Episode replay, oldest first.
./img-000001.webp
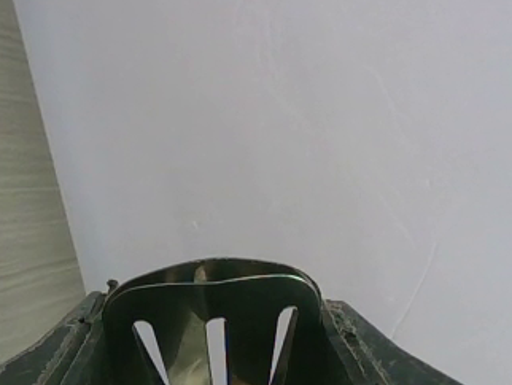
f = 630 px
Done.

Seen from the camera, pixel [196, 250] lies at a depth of 69.4 cm.
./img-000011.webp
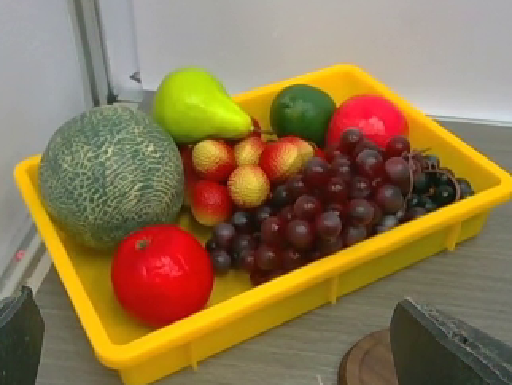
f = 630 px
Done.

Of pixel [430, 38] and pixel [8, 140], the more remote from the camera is pixel [430, 38].
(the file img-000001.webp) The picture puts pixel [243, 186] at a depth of 67.6 cm.
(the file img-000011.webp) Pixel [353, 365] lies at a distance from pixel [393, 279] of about 10.6 cm.
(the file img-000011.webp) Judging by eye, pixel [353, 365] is 44.4 cm from the camera.
